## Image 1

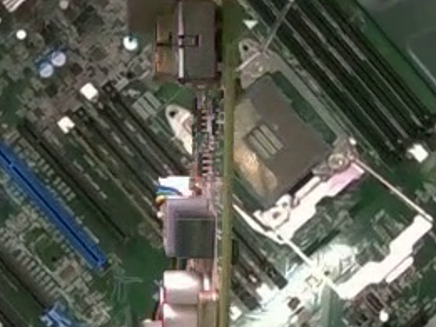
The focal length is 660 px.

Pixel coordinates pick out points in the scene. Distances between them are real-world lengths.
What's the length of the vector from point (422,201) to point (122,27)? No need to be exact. Approximately 20 cm.
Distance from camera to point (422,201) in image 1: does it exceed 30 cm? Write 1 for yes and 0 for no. 1
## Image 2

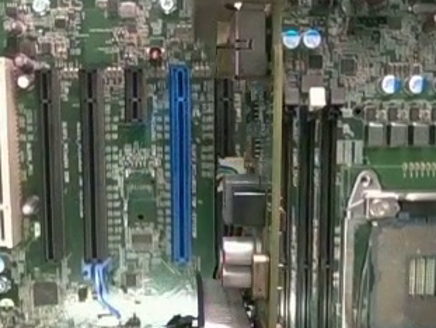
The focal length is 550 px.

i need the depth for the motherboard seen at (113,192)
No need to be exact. I'd estimate 26 cm.
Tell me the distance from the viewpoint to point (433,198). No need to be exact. Estimated at 26 cm.
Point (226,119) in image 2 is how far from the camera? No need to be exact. 26 cm from the camera.
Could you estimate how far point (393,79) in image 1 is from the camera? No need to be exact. 39 cm.
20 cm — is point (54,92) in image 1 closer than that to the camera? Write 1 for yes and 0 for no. 0
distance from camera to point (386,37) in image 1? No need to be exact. Approximately 39 cm.
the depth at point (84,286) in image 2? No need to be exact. Depth: 26 cm.
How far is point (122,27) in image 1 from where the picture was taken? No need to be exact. 37 cm.
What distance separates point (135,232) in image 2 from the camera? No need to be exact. That's 26 cm.
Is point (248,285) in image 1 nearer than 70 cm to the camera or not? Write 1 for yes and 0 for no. 1
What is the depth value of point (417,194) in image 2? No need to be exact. Looks like 26 cm.
